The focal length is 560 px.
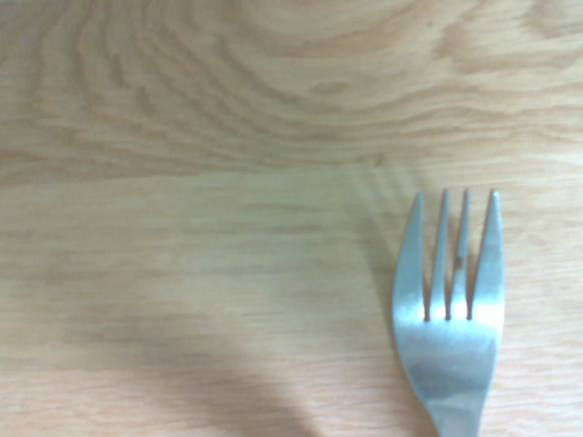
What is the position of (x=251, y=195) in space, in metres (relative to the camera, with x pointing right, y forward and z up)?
(-0.010, 0.149, 0.006)

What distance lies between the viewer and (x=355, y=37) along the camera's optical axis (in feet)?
0.487

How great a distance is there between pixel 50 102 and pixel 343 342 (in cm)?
9.9

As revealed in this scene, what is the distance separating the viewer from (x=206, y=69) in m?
0.149

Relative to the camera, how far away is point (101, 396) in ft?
0.489

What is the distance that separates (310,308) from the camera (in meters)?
0.148

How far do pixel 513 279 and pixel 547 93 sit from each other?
0.160 feet

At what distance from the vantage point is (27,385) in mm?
149

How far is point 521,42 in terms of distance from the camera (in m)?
0.148

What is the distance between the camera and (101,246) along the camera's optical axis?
14.9 centimetres

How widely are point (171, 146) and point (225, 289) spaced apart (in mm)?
40

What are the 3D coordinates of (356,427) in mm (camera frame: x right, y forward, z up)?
(17, 148, -54)

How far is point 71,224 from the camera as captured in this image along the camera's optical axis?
149mm

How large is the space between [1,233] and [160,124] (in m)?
0.051

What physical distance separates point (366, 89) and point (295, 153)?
0.025m

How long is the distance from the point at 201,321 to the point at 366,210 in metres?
0.052

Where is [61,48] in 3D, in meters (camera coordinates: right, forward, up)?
(-0.061, 0.149, 0.045)

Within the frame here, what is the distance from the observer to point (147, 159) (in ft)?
0.489
